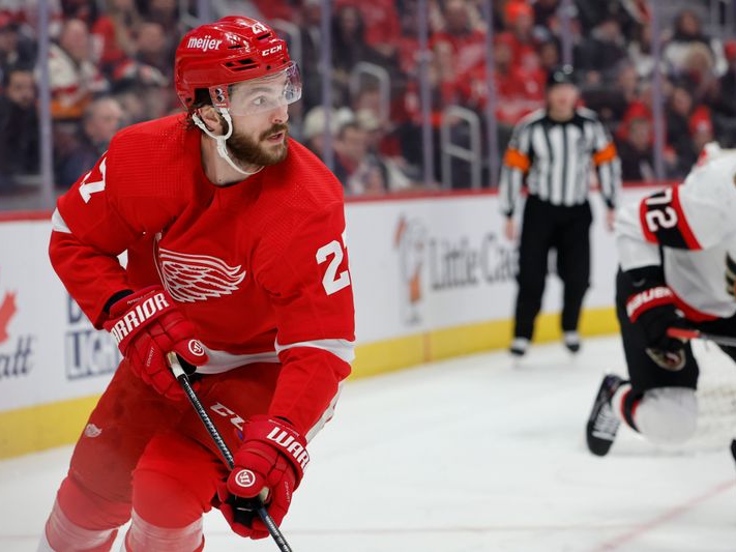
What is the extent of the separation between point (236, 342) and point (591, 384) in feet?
25.9

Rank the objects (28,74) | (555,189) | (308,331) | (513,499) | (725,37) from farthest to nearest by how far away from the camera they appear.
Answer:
(725,37) > (555,189) > (28,74) > (513,499) > (308,331)

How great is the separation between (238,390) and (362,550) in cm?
196

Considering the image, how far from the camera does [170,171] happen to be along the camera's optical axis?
490 cm

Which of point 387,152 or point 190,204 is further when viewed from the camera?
point 387,152

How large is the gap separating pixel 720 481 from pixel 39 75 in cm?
331

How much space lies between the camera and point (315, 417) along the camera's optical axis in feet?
15.2

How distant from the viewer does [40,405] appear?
31.5 feet

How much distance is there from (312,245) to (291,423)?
34 centimetres

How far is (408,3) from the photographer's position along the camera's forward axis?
15281 mm

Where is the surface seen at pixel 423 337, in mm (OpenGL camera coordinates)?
(308, -336, -14585)

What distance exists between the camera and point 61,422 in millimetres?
9769

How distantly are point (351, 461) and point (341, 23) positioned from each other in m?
5.17

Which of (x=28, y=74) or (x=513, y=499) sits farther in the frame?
(x=28, y=74)

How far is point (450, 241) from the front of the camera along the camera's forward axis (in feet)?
49.6

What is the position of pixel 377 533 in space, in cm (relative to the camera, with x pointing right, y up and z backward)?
(3, -72, -739)

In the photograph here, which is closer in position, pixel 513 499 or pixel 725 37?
pixel 513 499

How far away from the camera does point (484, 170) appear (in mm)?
16498

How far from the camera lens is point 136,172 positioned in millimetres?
4931

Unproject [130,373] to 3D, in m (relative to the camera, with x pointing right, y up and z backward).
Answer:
(-0.47, -0.19, -5.27)

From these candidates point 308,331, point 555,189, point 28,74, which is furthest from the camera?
point 555,189

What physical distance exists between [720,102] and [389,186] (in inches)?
216

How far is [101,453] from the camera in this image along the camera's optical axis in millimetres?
5103
